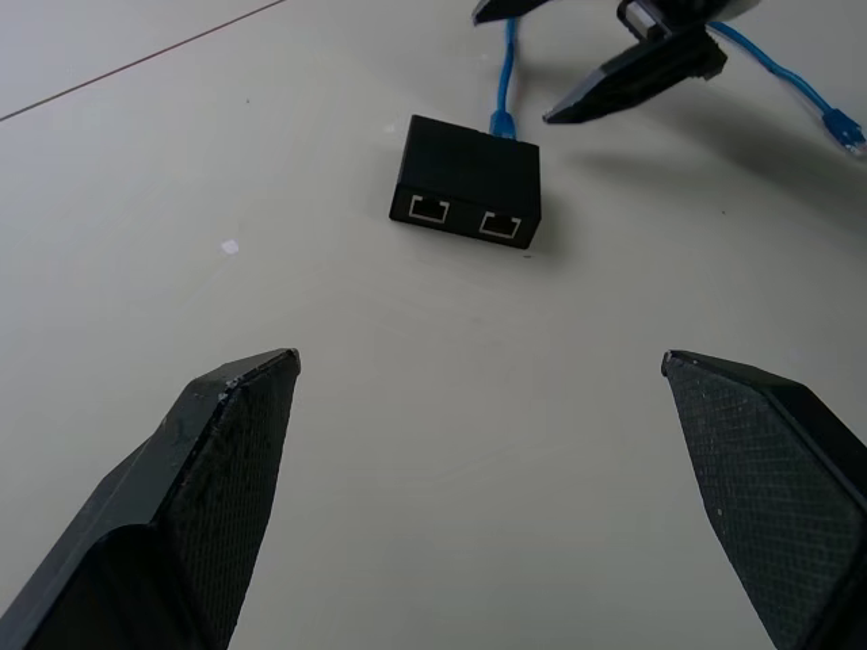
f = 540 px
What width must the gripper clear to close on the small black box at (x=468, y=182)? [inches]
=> The small black box at (x=468, y=182): about 2.2 inches.
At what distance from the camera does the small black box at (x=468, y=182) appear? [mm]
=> Approximately 212 millimeters.
